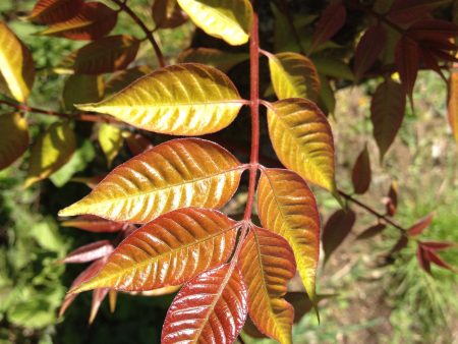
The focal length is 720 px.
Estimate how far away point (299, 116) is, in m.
0.34
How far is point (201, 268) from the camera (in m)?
0.31
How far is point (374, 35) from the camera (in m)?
0.41
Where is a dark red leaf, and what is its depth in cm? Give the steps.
Location: (90, 251)
Endpoints: (62, 261), (112, 245)
Size in the image = √((112 − 62)² + (261 − 245)²) = 52 px
Real size ≈ 3.3 cm
Depth = focal length × real size ÷ size in the image = 720 × 3.3 ÷ 52 = 45.7 cm
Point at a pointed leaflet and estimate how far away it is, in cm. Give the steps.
Location: (165, 181)
Endpoints: (59, 212), (238, 163)
Size in the image = √((238 − 59)² + (212 − 163)²) = 186 px
Real size ≈ 8.1 cm
Depth = focal length × real size ÷ size in the image = 720 × 8.1 ÷ 186 = 31.4 cm
